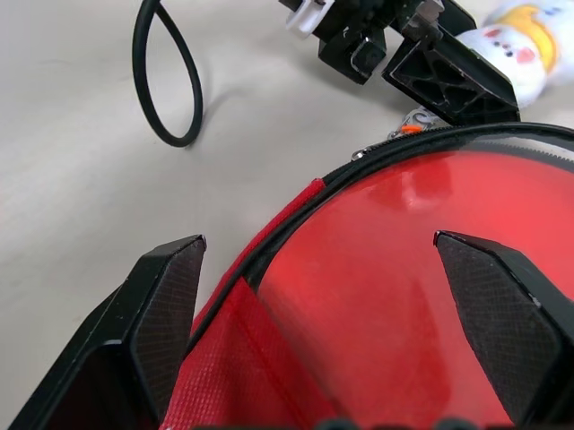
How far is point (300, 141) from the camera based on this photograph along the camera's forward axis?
0.606 ft

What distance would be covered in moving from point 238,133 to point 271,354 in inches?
4.78

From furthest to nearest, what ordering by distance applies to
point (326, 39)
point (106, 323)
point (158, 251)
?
point (326, 39)
point (158, 251)
point (106, 323)

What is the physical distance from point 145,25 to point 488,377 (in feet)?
0.56

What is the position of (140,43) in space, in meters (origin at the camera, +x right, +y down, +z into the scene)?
(-0.060, -0.073, 0.148)

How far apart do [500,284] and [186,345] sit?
0.07 metres

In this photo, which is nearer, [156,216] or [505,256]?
[505,256]

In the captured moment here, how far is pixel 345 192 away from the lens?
12.8 centimetres

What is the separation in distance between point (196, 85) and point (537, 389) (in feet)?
0.65

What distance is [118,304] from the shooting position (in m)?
0.07

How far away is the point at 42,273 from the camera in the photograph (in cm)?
15.0

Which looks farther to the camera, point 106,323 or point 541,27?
point 541,27

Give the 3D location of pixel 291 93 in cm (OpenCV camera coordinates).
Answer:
(0.5, -7.1, 20.5)

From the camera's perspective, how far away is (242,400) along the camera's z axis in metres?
0.10

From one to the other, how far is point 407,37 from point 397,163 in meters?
0.06

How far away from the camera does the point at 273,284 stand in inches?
4.70

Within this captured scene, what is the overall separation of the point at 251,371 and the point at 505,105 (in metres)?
0.15

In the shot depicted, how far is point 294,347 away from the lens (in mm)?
110

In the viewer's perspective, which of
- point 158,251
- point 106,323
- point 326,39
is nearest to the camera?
point 106,323

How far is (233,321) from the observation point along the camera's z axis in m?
0.11

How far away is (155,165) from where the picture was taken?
180 millimetres

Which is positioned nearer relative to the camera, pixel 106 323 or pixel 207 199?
pixel 106 323

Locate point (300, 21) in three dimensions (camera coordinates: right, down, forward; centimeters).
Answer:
(0.8, -8.6, 15.5)
